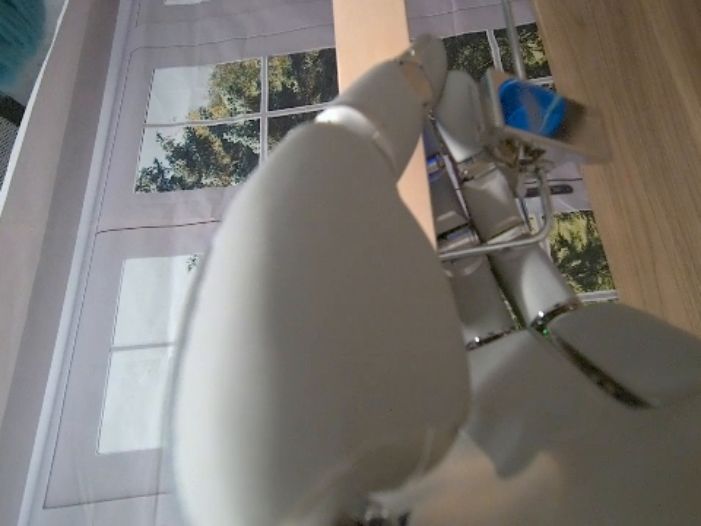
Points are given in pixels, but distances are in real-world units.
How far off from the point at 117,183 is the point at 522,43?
703 mm

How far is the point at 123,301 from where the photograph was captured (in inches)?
19.18

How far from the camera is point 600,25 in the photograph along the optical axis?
388 mm

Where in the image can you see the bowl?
(532, 105)

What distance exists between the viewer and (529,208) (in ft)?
1.456

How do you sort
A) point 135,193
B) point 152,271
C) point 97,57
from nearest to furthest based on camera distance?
point 152,271, point 135,193, point 97,57

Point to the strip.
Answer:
(365,37)

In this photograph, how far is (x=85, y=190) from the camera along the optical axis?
1.847ft

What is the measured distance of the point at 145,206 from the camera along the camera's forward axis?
53.3cm

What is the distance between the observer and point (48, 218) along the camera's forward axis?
55.4 centimetres

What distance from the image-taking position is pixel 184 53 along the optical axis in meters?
0.629

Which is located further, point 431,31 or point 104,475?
point 431,31

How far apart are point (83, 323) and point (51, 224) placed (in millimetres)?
173

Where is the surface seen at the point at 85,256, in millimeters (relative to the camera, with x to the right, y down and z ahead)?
(-389, -8, 522)

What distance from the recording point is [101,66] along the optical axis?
0.649 meters

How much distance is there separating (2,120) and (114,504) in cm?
140.3

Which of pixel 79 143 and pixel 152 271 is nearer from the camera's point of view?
pixel 152 271

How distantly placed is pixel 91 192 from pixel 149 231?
0.435ft

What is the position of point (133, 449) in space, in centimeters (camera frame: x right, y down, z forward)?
(-26.4, 21.1, 42.2)
